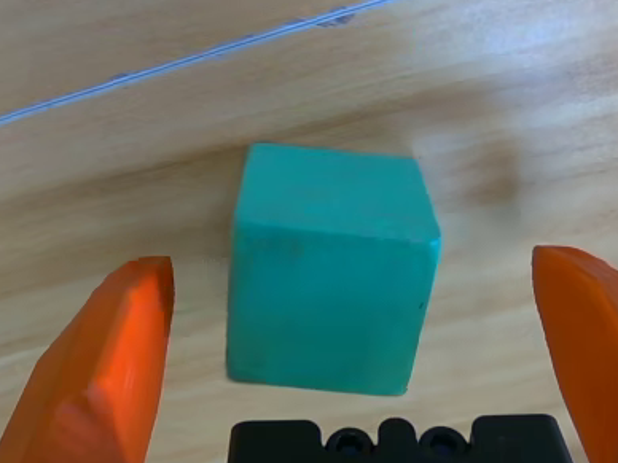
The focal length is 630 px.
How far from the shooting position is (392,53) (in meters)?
0.141

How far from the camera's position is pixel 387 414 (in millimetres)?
196

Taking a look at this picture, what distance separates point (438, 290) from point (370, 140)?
0.159 feet

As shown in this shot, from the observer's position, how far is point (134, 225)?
0.538ft

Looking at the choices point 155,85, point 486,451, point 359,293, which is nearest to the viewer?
point 486,451

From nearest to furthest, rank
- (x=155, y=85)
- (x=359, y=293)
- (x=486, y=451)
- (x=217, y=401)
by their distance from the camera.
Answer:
(x=486, y=451)
(x=359, y=293)
(x=155, y=85)
(x=217, y=401)

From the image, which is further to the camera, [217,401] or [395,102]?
[217,401]

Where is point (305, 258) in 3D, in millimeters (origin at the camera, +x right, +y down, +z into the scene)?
(-1, 5, 121)

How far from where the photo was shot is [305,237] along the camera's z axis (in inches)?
4.68

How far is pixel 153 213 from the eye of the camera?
6.39 inches

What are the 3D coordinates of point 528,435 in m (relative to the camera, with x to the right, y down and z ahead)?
(0.028, 0.026, 0.078)

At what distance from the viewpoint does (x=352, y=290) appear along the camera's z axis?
0.406 feet

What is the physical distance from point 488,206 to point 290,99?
5.7 cm

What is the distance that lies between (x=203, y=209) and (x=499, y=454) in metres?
0.105

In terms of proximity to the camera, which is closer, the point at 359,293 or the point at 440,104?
the point at 359,293

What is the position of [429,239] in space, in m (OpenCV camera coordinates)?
(0.023, 0.002, 0.119)

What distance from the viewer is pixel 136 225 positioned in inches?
6.45

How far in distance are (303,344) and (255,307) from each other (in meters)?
0.013

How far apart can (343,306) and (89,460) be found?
0.179 ft

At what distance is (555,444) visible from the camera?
3.00 inches

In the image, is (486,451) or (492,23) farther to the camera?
(492,23)

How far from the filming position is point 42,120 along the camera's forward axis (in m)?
0.150
